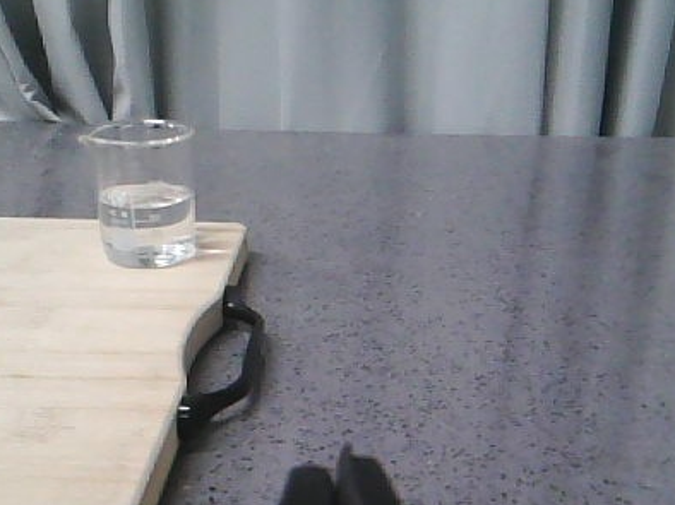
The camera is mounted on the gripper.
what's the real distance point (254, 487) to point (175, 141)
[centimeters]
17.4
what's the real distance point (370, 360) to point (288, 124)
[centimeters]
45.1
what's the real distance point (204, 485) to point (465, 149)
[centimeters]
48.5
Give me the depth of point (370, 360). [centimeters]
34.8
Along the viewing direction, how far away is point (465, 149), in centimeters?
69.9
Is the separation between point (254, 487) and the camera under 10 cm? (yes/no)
no
